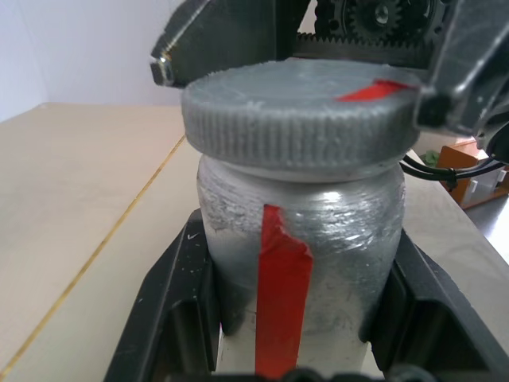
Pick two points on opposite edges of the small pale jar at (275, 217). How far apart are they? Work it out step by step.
Real size ~ 4.0 cm
Endpoints: (203, 220), (403, 214)
Size in pixels = sqrt((403 - 203)**2 + (220 - 214)**2) = 200 px
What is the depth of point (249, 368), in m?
0.075
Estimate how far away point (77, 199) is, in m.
0.366
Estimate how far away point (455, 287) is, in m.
0.061
